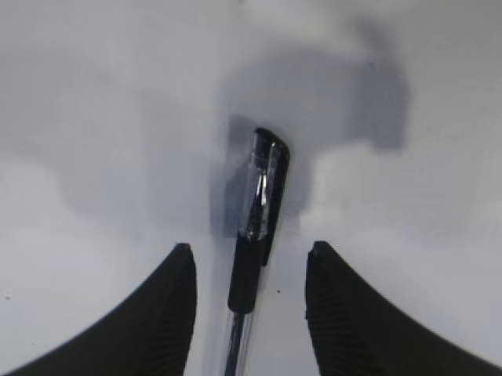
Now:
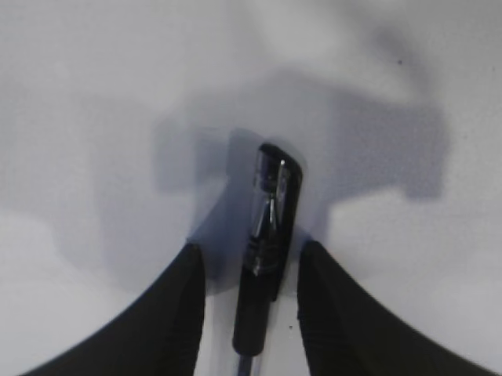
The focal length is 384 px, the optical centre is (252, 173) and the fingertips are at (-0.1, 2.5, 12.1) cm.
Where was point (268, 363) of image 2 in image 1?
[259, 324]
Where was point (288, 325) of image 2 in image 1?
[276, 289]
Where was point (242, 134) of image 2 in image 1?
[240, 119]
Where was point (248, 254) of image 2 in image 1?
[243, 222]
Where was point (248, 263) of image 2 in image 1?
[242, 230]
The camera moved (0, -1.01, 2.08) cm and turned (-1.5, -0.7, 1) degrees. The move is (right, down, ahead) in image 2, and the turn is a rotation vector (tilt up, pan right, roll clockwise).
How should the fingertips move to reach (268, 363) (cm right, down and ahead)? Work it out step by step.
In image 1: (259, 324)
Lens distortion: small
With the camera's turn undone = (259, 324) rotated by (1.5, 0.7, -1) degrees = (266, 312)
Shift in y = 312 - 363 = -51 px
Pixels from centre = 312 - 173 = 139 px
Depth = (focal length × move down - pixels from centre × move ahead) / shift = (384 × (-1.01) - 139 × 2.08) / (-51) = (-387.84 - 289.12) / (-51) = -676.96 / (-51) = 13.3 cm
Right of the camera = (x - centre x) × depth / focal length = (268 - 252) × 13.3 / 384 = 0.6 cm
Down from the camera = (y - centre y) × depth / focal length = (363 - 173) × 13.3 / 384 = 6.6 cm
Offset = (right, down, depth) - fingertips = (0.6, 6.6, 13.3) - (-0.1, 2.5, 12.1) = (0.7, 4.1, 1.2) cm
Would closing now pinch that exact spot? no
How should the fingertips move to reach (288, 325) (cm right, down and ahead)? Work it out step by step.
In image 1: (276, 289)
Lens distortion: small
With the camera's turn undone = (276, 289) rotated by (1.5, 0.7, -1) degrees = (282, 278)
Shift in y = 278 - 325 = -47 px
Pixels from centre = 278 - 173 = 105 px
Depth = (focal length × move down - pixels from centre × move ahead) / shift = (384 × (-1.01) - 105 × 2.08) / (-47) = (-387.84 - 218.4) / (-47) = -606.24 / (-47) = 12.9 cm
Right of the camera = (x - centre x) × depth / focal length = (288 - 252) × 12.9 / 384 = 1.2 cm
Down from the camera = (y - centre y) × depth / focal length = (325 - 173) × 12.9 / 384 = 5.1 cm
Offset = (right, down, depth) - fingertips = (1.2, 5.1, 12.9) - (-0.1, 2.5, 12.1) = (1.3, 2.6, 0.8) cm
Would closing now pinch that exact spot? no
